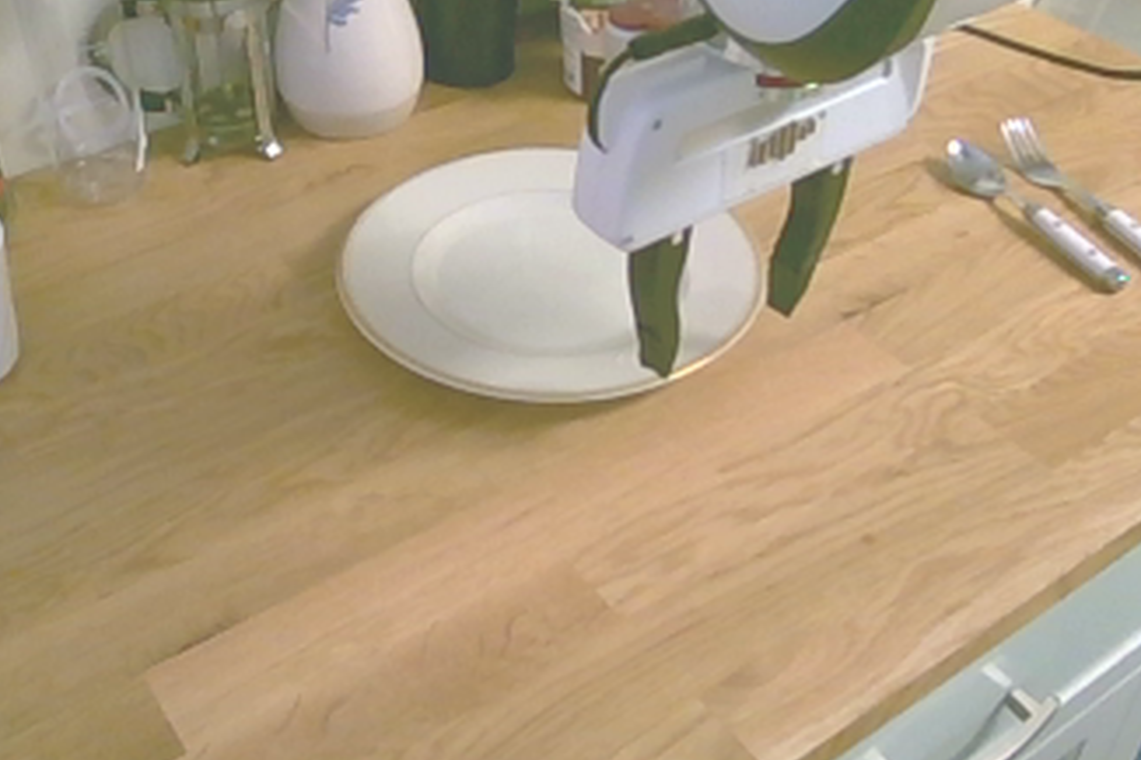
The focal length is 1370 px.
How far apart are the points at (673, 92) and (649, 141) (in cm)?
2.3
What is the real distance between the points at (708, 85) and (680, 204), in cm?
5.8
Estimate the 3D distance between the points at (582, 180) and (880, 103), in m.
0.167
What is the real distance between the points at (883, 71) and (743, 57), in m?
0.111
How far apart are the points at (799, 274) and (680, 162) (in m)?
0.150
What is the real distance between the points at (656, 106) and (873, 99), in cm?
14.7
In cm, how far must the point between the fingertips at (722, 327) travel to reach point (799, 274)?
4.9
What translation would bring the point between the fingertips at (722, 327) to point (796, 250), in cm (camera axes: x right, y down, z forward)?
3.7, -4.0, -0.7
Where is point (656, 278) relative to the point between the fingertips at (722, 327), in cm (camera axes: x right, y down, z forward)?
-4.4, -2.6, -6.3
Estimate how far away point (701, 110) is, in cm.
59.5
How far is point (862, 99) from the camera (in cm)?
66.0
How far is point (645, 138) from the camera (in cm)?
58.3
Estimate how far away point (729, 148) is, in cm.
62.0
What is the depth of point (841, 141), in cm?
66.7
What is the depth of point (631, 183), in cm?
59.3
